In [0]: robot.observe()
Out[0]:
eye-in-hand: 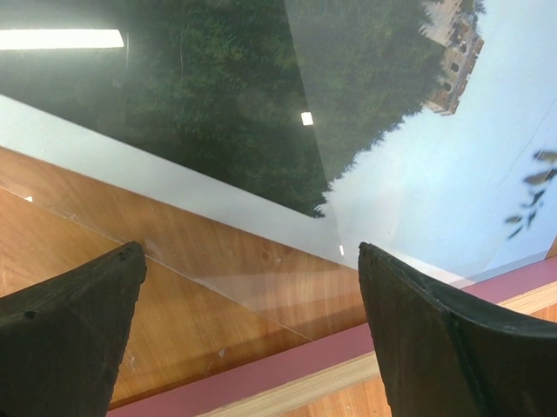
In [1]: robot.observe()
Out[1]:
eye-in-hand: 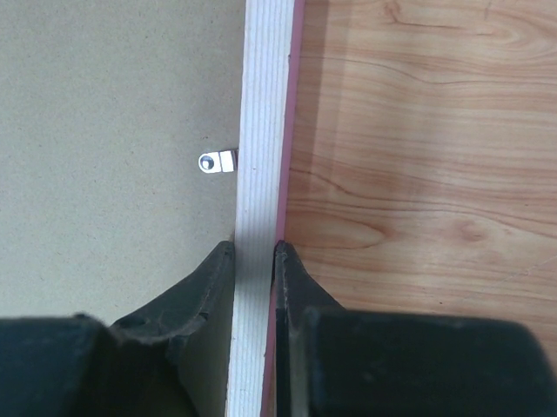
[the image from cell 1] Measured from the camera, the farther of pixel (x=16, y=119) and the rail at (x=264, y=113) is pixel (x=16, y=119).
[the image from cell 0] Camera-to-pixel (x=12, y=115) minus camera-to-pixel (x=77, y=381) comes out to 26 mm.
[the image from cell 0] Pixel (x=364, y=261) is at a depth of 145 mm.
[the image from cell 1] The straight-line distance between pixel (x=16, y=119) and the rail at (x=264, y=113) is 119 mm.
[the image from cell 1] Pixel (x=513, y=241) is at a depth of 138 mm.
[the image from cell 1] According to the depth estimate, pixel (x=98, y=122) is 151 mm from the camera.
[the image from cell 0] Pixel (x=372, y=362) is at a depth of 186 mm.
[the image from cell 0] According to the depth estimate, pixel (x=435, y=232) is 201 mm from the camera.
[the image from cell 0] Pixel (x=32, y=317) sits 77 mm from the camera.
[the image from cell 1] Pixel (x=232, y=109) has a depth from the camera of 143 mm.
